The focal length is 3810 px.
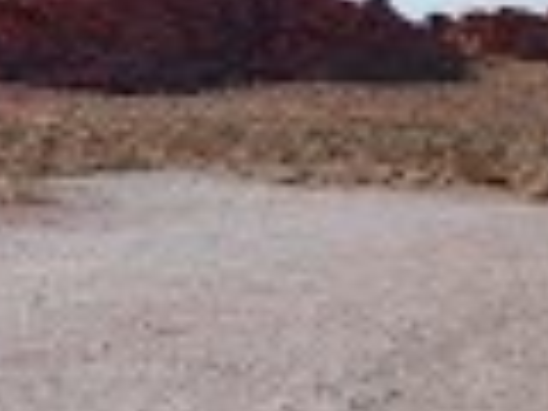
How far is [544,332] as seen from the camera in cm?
1878

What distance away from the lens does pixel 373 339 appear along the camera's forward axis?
18.3 m

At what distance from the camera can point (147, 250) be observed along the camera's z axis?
90.2 ft

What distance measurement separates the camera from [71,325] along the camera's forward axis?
1927 cm

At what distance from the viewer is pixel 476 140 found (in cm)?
6608

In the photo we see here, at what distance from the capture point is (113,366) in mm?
16913
